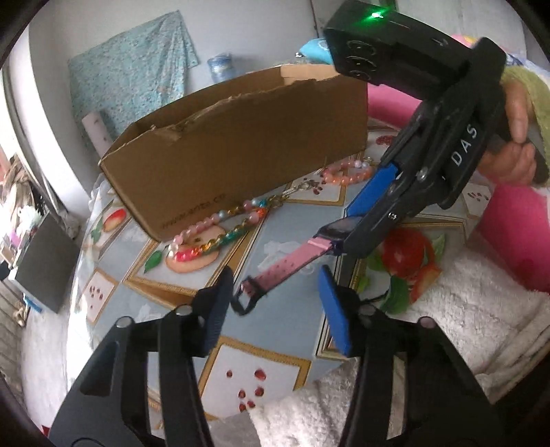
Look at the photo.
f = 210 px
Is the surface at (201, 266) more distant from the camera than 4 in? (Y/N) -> Y
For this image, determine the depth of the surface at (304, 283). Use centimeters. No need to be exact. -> Estimated at 15 cm.
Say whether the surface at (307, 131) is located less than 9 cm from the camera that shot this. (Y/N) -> N
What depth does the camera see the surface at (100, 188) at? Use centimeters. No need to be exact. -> It's roughly 41 cm from the lens.
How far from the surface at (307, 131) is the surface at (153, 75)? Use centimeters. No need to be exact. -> Just about 213 cm.
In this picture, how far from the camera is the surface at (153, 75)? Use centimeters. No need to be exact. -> Close to 141 cm.
